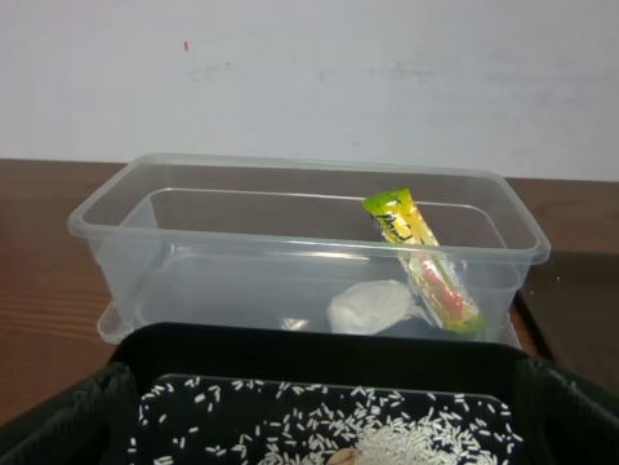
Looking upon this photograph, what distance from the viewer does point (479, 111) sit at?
55.5cm

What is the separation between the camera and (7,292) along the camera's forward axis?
380 mm

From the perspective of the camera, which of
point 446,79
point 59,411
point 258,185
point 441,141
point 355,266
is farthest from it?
point 441,141

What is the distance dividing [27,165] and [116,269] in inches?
17.57

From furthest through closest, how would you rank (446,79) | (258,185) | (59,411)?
(446,79) → (258,185) → (59,411)

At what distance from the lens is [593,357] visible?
30.7 cm

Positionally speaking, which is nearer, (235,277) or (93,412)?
(93,412)

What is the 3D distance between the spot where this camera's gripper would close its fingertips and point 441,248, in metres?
0.19

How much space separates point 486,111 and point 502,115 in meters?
0.02

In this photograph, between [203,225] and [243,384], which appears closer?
[243,384]

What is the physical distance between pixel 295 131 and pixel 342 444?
0.44 m

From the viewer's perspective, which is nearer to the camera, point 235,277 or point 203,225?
point 235,277

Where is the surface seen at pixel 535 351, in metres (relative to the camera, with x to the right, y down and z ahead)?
(0.177, 0.093, 0.319)

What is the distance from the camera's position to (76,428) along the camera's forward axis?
76 mm

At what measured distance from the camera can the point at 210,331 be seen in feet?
0.91

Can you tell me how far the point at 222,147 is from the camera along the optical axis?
0.61 meters

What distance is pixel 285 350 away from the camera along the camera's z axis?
0.28 metres

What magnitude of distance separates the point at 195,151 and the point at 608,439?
0.62 meters

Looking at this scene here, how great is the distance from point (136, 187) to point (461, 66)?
419 mm

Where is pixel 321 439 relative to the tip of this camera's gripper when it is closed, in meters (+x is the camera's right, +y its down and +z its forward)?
(0.005, 0.091, 0.156)

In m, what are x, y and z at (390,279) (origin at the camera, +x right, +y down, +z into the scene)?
(0.056, 0.032, 0.288)

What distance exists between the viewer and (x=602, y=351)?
31.1 cm

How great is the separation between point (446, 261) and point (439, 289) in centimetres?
3.0

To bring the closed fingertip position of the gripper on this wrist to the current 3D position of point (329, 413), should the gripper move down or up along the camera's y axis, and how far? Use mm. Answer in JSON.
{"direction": "down", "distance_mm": 81}

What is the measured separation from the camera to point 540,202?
53.2 cm

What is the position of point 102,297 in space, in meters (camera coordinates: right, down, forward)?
(-0.183, 0.058, 0.375)

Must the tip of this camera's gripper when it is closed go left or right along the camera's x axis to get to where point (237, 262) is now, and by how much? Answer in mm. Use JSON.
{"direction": "left", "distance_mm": 50}
